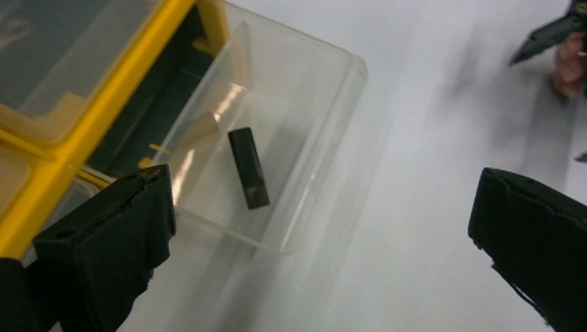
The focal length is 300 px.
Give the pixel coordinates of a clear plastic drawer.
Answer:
[269, 137]

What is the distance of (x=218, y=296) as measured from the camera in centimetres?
21.9

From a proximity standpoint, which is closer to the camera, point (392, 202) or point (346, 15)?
point (392, 202)

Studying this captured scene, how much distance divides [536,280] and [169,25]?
182 mm

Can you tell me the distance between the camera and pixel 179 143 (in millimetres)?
168

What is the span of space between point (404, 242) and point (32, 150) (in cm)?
23.5

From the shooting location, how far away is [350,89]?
0.545 feet

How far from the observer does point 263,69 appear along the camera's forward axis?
21.8 cm

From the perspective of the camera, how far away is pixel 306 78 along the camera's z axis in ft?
0.677

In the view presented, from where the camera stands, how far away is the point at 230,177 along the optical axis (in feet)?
0.814

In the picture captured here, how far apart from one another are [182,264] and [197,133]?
0.102 m

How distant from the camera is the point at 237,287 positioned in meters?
0.221

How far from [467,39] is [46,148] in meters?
0.355

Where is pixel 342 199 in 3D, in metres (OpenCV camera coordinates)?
(0.040, 0.028, 0.247)

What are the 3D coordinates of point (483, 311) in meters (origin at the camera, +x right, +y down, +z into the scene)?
(0.143, 0.110, 0.225)

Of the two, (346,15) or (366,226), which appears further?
(346,15)

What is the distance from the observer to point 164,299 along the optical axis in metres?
0.216

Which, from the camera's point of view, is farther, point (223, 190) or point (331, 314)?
point (223, 190)
